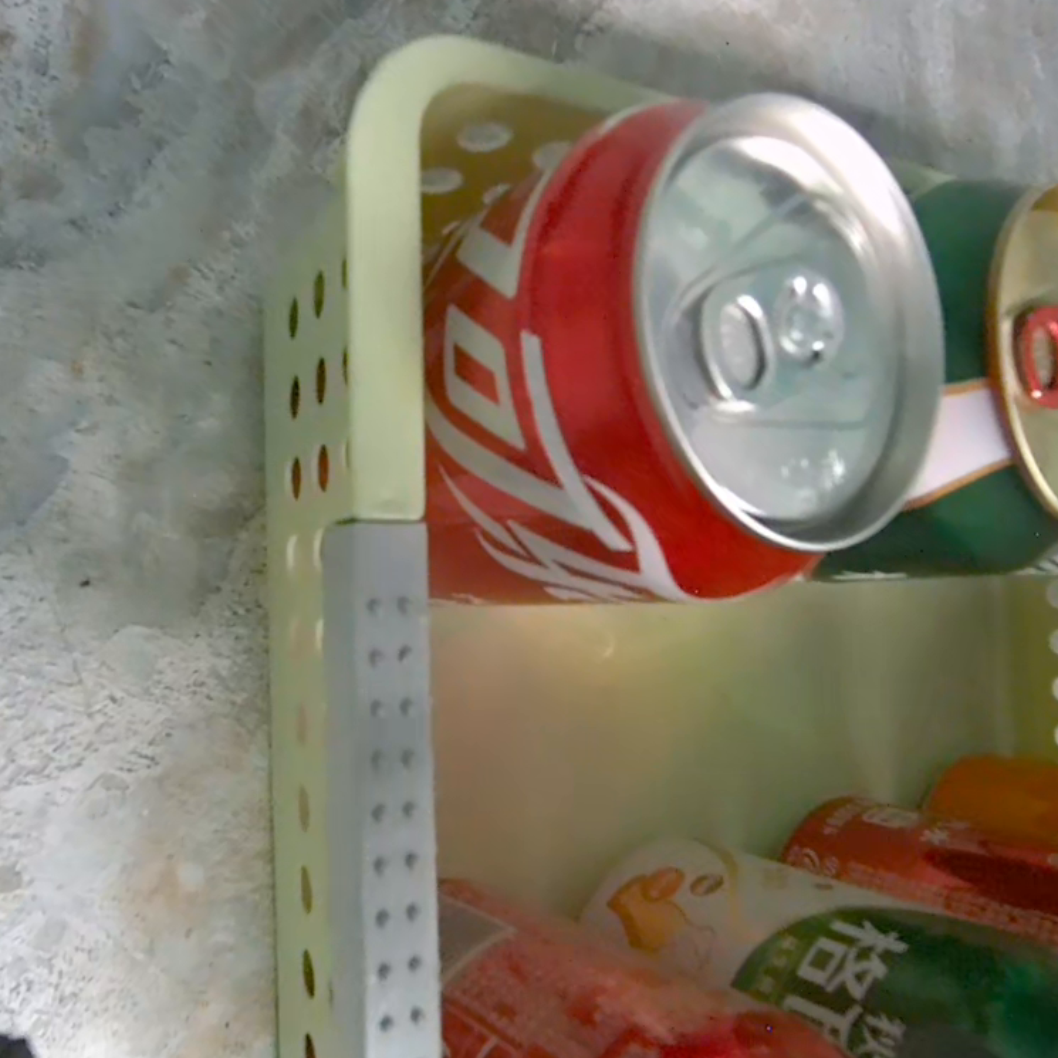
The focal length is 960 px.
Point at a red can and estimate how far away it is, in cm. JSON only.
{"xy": [686, 361], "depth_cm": 11.3}
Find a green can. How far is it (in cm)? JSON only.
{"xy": [1055, 421], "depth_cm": 15.0}
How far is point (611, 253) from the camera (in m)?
0.109
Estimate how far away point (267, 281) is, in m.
0.207
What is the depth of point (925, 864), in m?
0.224
